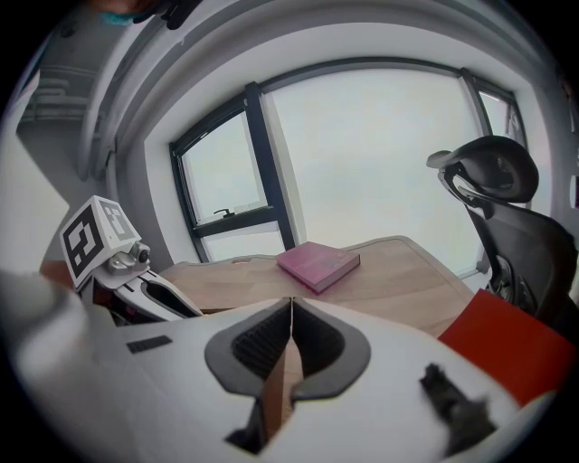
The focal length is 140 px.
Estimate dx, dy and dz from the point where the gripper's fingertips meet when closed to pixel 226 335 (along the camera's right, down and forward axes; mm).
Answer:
(-22, -7, -58)

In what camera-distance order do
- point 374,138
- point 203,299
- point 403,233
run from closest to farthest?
point 203,299 → point 374,138 → point 403,233

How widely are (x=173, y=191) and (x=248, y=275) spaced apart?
3.761ft

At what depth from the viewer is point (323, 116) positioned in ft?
2.230

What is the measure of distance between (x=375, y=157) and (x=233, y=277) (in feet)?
3.149

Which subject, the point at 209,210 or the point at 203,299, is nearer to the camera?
the point at 203,299

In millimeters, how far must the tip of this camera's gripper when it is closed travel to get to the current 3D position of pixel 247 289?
312

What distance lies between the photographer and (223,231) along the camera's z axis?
1.056m

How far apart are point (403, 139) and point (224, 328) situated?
1.082m

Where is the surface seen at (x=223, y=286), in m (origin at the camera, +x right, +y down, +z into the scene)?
(-0.233, 0.185, 0.414)

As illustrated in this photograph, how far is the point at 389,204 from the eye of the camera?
73.8 centimetres

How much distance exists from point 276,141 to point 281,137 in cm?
4.4

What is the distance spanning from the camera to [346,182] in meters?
0.769

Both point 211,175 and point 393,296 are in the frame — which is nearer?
point 393,296

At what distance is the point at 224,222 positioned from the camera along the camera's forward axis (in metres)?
1.017

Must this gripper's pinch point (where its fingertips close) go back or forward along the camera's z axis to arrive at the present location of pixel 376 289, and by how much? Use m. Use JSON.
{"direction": "forward", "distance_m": 0.138}

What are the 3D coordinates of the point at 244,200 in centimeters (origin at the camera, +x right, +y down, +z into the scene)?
(-35.4, -23.3, 97.5)

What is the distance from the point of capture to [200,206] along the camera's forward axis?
1098 mm

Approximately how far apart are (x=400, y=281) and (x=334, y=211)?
0.647 metres

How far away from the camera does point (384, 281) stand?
0.257 m

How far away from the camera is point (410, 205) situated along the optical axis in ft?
2.304

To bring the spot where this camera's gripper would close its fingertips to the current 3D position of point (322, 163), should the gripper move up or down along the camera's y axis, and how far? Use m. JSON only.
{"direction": "up", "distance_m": 0.469}

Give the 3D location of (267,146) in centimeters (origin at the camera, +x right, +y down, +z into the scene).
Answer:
(-14.6, -50.4, 72.2)

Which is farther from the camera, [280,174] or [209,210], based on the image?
[209,210]

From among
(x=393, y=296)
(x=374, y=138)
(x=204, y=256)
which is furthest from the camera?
(x=204, y=256)

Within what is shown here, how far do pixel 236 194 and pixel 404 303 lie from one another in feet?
3.567

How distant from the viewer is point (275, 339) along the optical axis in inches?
3.04
